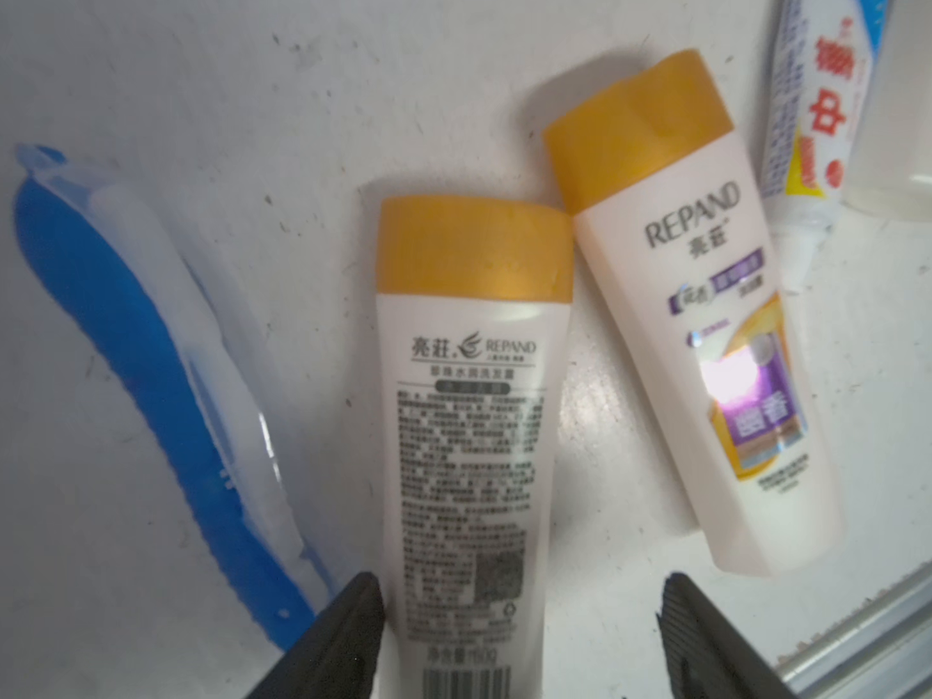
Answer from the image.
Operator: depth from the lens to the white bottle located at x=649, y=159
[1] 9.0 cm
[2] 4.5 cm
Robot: 1
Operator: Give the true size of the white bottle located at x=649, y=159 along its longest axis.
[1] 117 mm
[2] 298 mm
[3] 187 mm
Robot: 1
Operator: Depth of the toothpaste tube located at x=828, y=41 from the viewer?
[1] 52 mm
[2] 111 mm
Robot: 2
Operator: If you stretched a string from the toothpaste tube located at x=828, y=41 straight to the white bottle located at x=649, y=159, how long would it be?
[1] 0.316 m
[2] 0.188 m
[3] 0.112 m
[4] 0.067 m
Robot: 4
